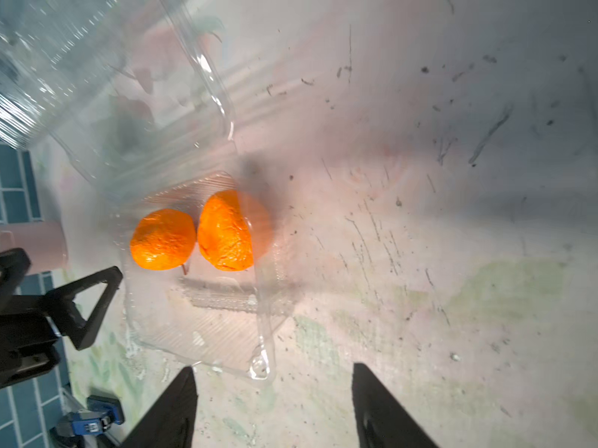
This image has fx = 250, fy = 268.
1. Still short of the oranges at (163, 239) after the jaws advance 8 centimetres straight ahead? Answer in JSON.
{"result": true}
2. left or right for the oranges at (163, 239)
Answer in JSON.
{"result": "left"}
